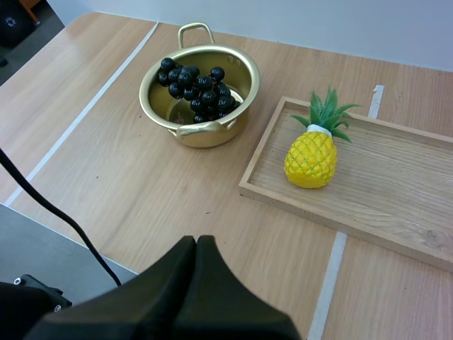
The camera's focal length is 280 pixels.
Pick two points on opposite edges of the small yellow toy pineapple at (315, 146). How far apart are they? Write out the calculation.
Actual span ~ 12.6 cm
Endpoints: (305, 187), (331, 90)
Apparent span = sqrt((331 - 305)**2 + (187 - 90)**2) = 100 px
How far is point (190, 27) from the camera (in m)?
0.41
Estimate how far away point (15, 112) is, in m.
0.50
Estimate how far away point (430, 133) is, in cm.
34.7
